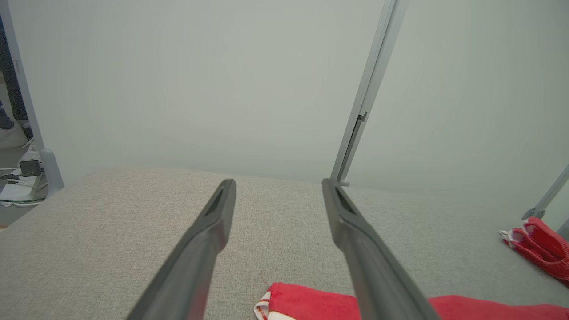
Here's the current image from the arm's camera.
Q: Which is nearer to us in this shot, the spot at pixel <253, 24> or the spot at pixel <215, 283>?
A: the spot at pixel <215, 283>
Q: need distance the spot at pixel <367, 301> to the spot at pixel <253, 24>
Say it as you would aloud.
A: six hundred sixty-seven millimetres
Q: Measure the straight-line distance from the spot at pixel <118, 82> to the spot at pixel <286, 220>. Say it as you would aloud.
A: six hundred twelve millimetres
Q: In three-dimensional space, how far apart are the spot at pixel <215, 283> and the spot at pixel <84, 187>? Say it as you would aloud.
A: three hundred fourteen millimetres
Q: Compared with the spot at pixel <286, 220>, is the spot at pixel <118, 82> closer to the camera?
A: no
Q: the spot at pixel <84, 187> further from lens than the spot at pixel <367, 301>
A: yes
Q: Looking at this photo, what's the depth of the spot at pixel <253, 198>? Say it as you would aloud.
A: three hundred ninety-seven millimetres
